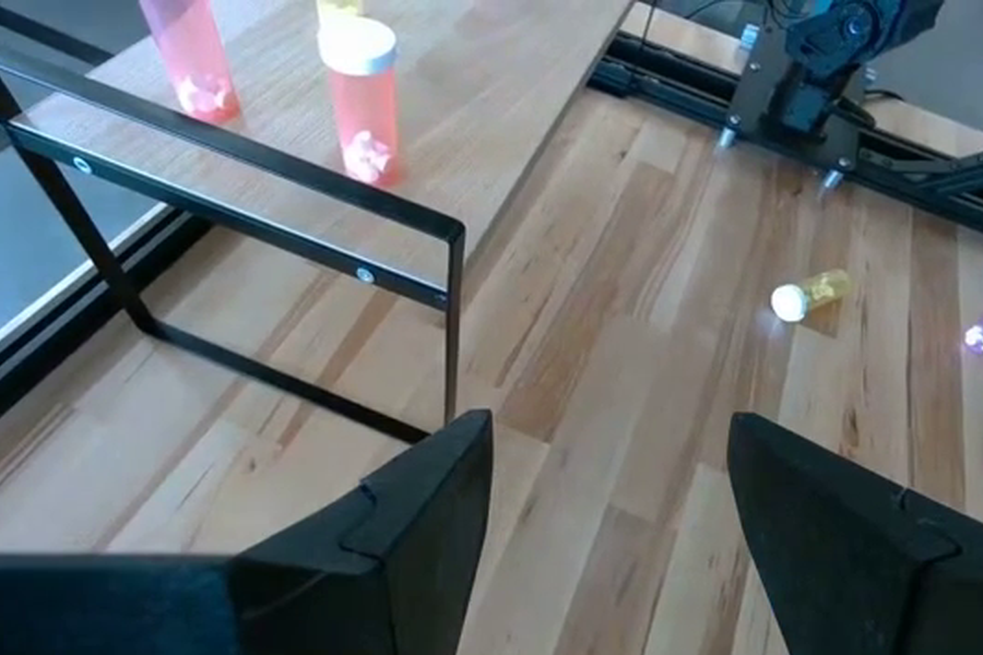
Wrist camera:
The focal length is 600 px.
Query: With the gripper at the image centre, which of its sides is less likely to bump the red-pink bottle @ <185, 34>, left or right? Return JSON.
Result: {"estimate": "right"}
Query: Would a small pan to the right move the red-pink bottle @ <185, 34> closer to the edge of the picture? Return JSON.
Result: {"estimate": "yes"}
